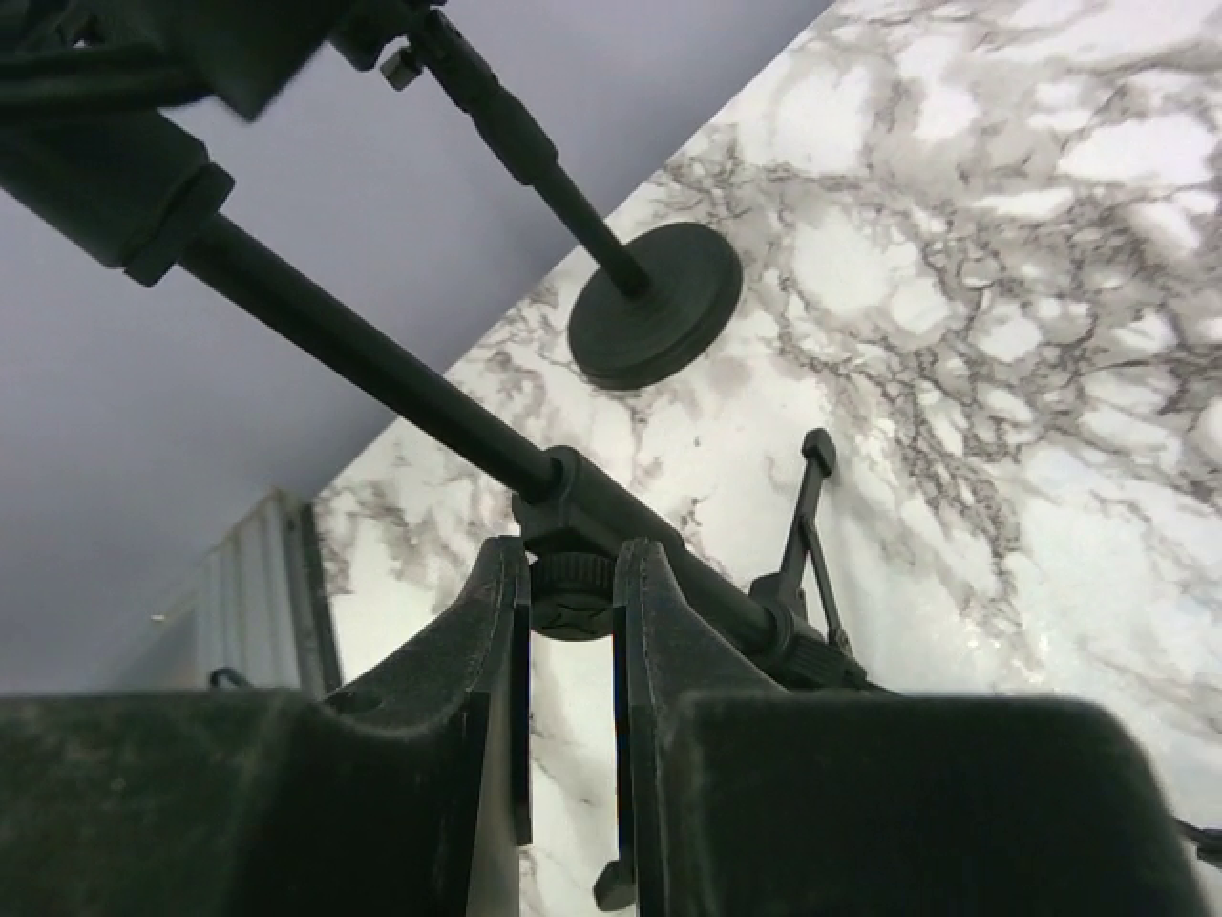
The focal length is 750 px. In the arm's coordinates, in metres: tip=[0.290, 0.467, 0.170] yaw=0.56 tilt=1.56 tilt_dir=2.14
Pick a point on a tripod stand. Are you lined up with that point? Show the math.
Tripod stand: at (365, 352)
Spot straight below the gripper: (585, 561)
Offset right in the image ≈ -0.011 m
Offset up in the image ≈ 0.018 m
Image right, in the arm's axes = (cos(yaw), sin(yaw)) = (cos(0.56), sin(0.56)) = (0.847, 0.531)
Image up, in the arm's axes = (-sin(yaw), cos(yaw)) = (-0.531, 0.847)
Move = offset right · image right + offset up · image up = -0.011 · (0.847, 0.531) + 0.018 · (-0.531, 0.847) = (-0.019, 0.009) m
Goal = tip + move = (0.290, 0.467) + (-0.019, 0.009) = (0.271, 0.476) m
Length of the move = √((-0.019)² + 0.009²) = 0.021 m
Lined up (within 0.02 m)? 0.021 ≥ 0.02, so no
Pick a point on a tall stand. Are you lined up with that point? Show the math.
Tall stand: at (653, 304)
Spot straight below the gripper: (585, 561)
Offset right in the image ≈ -0.045 m (as if seen from straight overhead; perspective puts the point's pixel right of the landing spot)
Offset up in the image ≈ 0.244 m
Image right, in the arm's axes = (cos(yaw), sin(yaw)) = (cos(0.56), sin(0.56)) = (0.847, 0.531)
Image up, in the arm's axes = (-sin(yaw), cos(yaw)) = (-0.531, 0.847)
Move = offset right · image right + offset up · image up = -0.045 · (0.847, 0.531) + 0.244 · (-0.531, 0.847) = (-0.168, 0.183) m
Goal = tip + move = (0.290, 0.467) + (-0.168, 0.183) = (0.122, 0.650) m
Length of the move = √((-0.168)² + 0.183²) = 0.248 m
Lined up (within 0.02 m)? 0.248 ≥ 0.02, so no
